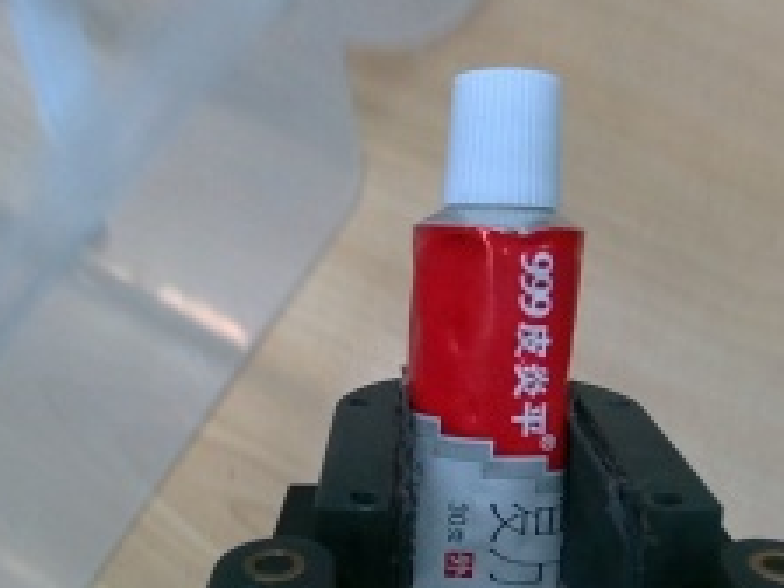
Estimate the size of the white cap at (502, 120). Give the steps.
Physical size ≈ 1.5 cm
Opposite edges: (502, 68), (502, 204)
Size in the image = 204 - 68 = 136 px
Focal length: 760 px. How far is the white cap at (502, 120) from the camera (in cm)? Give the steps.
Distance = focal length × physical size / size in the image = 760 × 1.5 / 136 = 8.4 cm
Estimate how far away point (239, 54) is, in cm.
24.8
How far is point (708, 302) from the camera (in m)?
0.207
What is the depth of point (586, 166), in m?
0.224
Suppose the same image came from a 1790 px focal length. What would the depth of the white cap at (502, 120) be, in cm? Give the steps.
Distance = focal length × physical size / size in the image = 1790 × 1.5 / 136 = 19.7 cm
